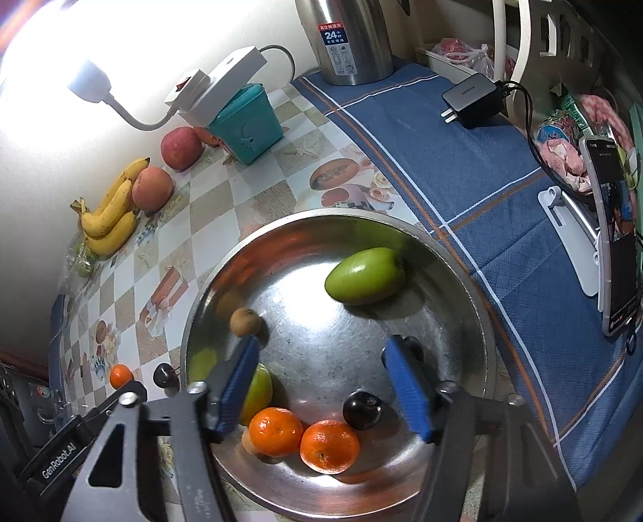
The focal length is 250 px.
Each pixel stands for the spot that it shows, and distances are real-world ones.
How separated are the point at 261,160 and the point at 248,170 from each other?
21 mm

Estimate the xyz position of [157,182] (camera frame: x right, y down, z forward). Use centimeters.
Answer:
(-24.9, -14.4, 29.7)

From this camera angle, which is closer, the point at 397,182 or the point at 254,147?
the point at 397,182

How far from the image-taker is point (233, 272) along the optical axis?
20.3cm

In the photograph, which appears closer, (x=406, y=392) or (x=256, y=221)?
(x=406, y=392)

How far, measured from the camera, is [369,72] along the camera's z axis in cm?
28.0

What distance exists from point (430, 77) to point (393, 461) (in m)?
0.485

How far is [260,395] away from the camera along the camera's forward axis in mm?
157

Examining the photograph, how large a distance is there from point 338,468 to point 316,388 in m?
0.066

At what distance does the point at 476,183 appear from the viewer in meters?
0.189

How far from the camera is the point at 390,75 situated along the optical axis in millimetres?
292

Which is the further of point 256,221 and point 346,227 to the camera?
point 256,221

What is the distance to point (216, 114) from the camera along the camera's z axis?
0.691ft

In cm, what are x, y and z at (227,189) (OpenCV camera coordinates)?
(-11.8, -11.1, 28.4)

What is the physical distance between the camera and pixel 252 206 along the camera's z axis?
25.6cm

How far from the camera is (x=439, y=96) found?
0.804 feet

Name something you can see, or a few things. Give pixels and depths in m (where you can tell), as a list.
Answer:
- dark round plum-like fruit (362, 410): 0.139 m
- bananas (111, 217)

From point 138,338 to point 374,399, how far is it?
297mm
